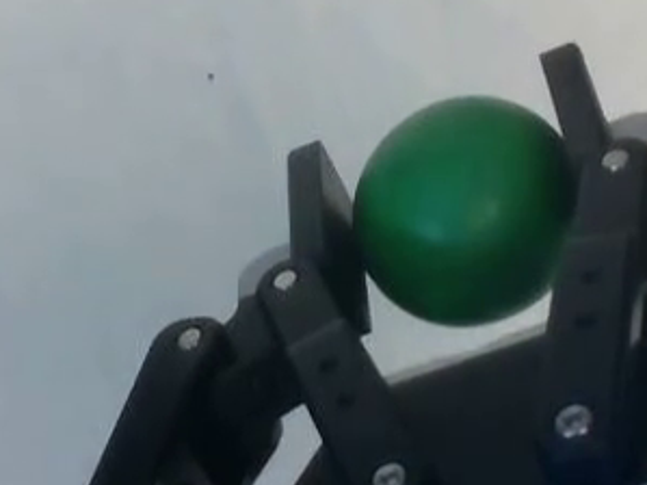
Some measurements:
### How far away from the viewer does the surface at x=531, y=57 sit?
462 mm

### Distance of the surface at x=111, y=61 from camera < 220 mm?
Nope

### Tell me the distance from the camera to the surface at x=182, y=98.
487 mm

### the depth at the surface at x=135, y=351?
558 mm

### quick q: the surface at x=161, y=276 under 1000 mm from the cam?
Yep

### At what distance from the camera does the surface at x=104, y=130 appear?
499 mm

